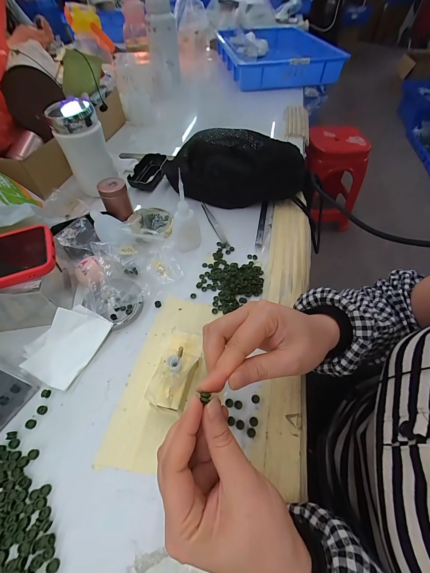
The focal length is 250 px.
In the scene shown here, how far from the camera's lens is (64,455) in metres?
0.245

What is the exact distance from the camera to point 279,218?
1.450 feet

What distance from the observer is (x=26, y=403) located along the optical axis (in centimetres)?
26.9

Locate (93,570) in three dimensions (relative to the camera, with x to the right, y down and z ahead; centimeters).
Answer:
(-9.8, 22.8, 20.1)

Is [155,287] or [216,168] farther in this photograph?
[216,168]

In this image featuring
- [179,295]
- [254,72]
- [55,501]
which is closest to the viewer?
[55,501]

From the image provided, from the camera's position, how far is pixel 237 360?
188 millimetres

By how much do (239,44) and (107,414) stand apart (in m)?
1.276

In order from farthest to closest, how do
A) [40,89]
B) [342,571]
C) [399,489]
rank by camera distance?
[40,89], [399,489], [342,571]

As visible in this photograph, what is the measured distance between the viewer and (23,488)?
22.7 cm

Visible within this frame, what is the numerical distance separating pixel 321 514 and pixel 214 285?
10.27 inches

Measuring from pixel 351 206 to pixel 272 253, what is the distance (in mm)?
1290

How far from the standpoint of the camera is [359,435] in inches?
11.62

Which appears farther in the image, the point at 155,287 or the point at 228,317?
the point at 155,287

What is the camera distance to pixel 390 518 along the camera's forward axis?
0.590 ft

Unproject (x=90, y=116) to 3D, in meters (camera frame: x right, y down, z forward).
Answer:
(-0.202, -0.276, 0.406)

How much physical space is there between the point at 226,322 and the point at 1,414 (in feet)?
0.860

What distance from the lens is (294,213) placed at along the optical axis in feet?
1.489

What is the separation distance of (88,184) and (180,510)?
0.507m

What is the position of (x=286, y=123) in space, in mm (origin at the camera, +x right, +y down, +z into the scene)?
(193, -439, 673)

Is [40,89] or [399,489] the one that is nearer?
[399,489]

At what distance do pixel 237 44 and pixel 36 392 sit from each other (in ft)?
4.117

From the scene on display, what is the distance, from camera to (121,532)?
0.702 feet
